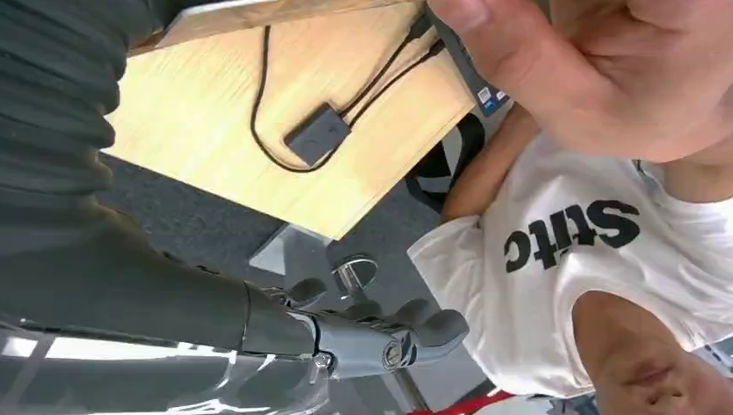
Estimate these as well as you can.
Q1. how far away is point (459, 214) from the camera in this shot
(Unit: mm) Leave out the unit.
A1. 737

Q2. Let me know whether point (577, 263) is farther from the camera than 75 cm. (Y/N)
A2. N

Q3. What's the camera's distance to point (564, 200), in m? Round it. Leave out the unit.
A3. 0.59

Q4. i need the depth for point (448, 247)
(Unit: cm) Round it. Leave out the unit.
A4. 71

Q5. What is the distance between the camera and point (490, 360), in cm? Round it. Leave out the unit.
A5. 59

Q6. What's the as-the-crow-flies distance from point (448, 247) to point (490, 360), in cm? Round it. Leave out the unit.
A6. 21

